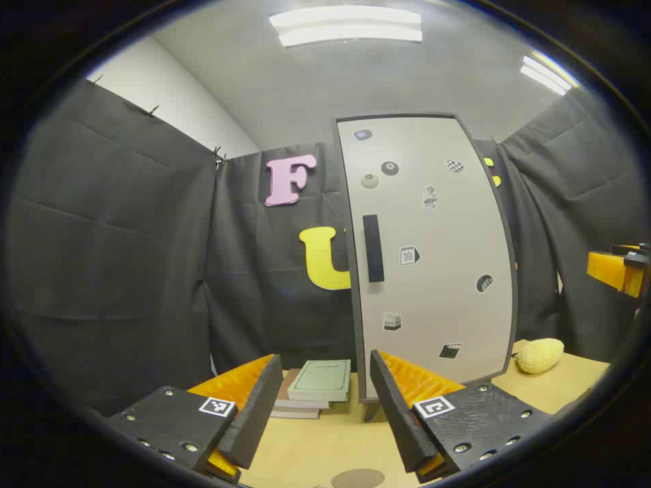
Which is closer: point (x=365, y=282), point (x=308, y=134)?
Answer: point (x=365, y=282)
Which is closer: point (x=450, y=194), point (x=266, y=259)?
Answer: point (x=450, y=194)
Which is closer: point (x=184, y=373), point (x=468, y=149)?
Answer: point (x=468, y=149)
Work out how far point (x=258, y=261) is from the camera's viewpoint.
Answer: 40.0 in
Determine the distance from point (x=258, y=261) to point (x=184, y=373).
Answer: 29.2 in
